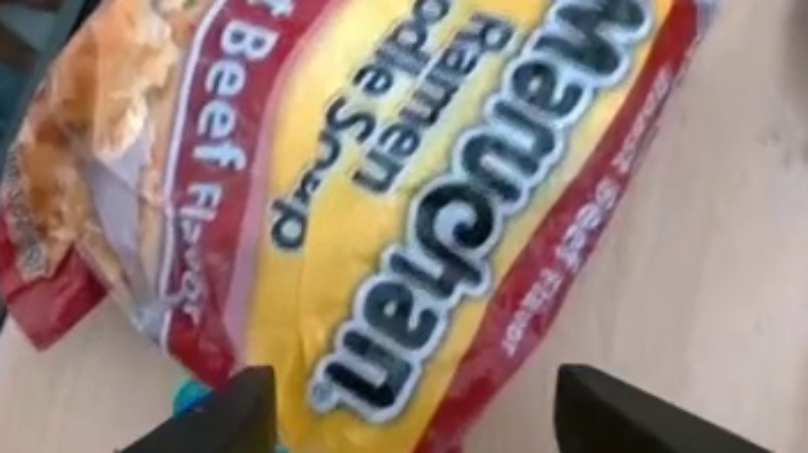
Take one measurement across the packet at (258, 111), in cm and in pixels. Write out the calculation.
Actual size ≈ 9.7 cm
Edge pixels: (77, 32), (585, 255)
Apparent size = √((585 − 77)² + (255 − 32)²) = 555 px
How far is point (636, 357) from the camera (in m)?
0.139
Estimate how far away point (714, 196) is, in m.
0.145
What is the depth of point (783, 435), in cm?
13.1
